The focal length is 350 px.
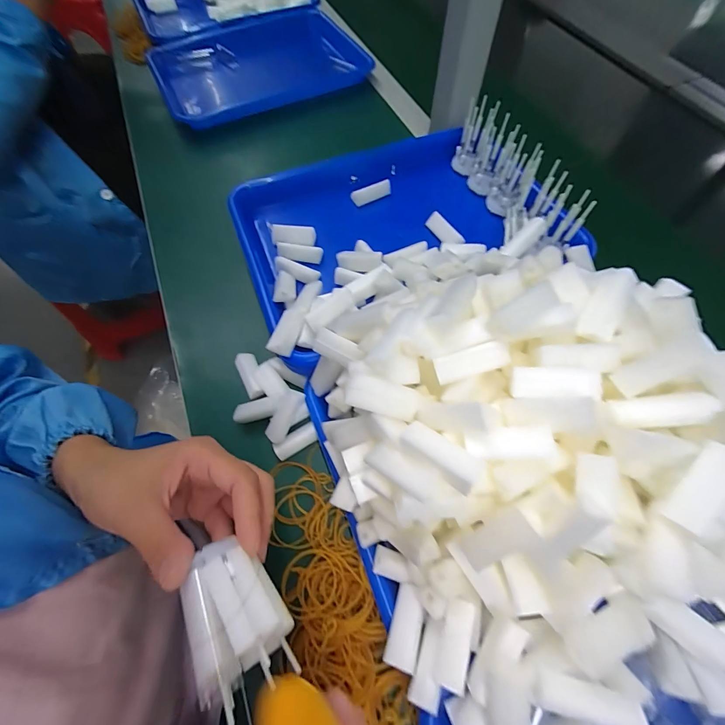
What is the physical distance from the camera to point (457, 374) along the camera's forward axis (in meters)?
0.218

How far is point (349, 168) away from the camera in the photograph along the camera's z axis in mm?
423

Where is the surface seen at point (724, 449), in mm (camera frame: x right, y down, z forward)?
(175, 42, 169)

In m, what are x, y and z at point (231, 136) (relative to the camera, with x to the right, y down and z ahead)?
(-0.234, -0.404, 0.626)

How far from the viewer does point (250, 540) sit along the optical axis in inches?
7.72

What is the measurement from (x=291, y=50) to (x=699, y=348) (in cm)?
78.7

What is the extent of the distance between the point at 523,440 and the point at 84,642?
27.9 cm

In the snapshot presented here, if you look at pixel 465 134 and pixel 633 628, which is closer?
pixel 633 628

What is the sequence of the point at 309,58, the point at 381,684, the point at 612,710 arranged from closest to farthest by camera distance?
the point at 612,710
the point at 381,684
the point at 309,58

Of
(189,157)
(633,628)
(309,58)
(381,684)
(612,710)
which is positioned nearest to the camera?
(612,710)

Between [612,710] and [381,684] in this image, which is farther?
[381,684]

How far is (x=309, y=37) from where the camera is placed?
2.142 ft

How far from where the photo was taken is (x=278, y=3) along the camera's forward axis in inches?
28.00

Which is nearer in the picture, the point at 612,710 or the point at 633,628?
the point at 612,710

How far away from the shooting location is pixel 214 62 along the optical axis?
65.5cm

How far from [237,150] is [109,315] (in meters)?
0.868

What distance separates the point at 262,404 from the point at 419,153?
1.179 feet

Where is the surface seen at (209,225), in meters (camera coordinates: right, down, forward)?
(-0.383, -0.344, 0.874)

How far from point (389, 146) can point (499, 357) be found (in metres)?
0.340

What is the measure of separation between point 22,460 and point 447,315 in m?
0.311

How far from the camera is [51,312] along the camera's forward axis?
1.064 m

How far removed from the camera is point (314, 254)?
0.367 m

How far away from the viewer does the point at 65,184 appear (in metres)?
0.699
